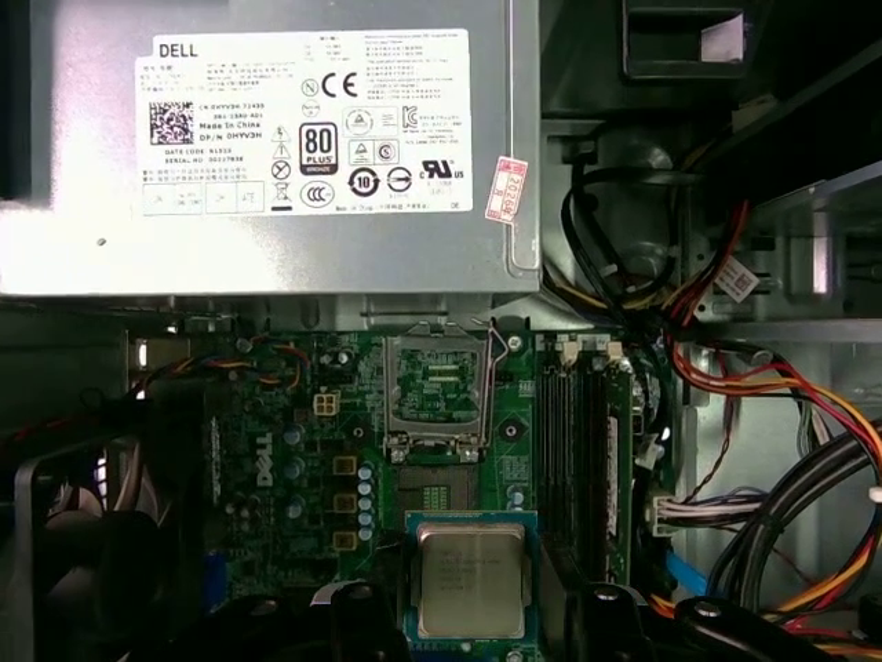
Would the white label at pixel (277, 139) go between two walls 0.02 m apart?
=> No
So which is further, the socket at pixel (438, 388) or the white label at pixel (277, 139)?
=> The socket
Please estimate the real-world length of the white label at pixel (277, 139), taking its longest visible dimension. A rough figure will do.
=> About 8 cm
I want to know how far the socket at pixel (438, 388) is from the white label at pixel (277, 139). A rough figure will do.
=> About 16 cm
